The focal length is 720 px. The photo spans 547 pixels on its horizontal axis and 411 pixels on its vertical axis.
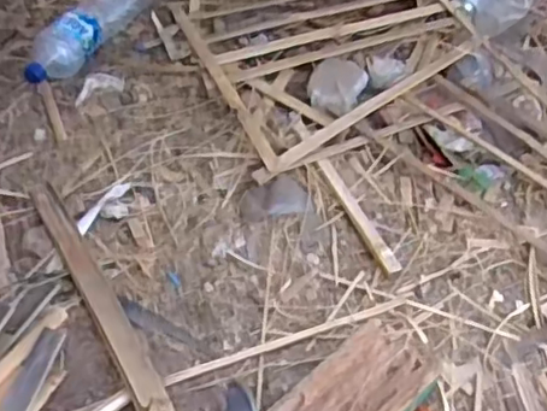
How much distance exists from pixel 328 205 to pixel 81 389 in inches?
16.88

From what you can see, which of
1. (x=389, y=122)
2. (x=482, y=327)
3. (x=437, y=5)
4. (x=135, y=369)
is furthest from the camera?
(x=437, y=5)

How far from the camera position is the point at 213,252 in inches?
39.09

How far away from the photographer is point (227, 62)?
4.183ft

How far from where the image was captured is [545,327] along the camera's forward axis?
0.93 m

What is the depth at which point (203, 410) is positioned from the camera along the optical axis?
0.85 meters

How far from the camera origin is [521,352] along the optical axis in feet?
2.97

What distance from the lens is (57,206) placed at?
104.7cm

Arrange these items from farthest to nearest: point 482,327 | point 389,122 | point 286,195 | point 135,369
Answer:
point 389,122
point 286,195
point 482,327
point 135,369

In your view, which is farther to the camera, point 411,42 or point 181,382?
point 411,42

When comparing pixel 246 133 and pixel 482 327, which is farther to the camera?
pixel 246 133

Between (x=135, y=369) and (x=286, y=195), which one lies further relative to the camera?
(x=286, y=195)

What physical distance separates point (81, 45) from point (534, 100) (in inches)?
30.41

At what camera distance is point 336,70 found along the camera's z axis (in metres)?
1.24

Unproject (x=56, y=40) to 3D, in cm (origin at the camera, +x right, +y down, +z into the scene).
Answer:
(-36.1, -27.4, 122.7)

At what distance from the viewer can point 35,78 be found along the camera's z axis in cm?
120.5

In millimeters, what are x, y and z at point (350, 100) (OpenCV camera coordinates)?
(127, -173, 1195)

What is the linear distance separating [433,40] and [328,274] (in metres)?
0.57

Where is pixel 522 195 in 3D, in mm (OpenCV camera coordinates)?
(380, -15, 1085)

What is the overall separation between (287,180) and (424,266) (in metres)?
0.24

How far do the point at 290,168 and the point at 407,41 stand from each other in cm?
41.2

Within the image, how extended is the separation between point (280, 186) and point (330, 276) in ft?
0.56

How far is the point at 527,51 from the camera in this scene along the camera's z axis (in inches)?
52.28
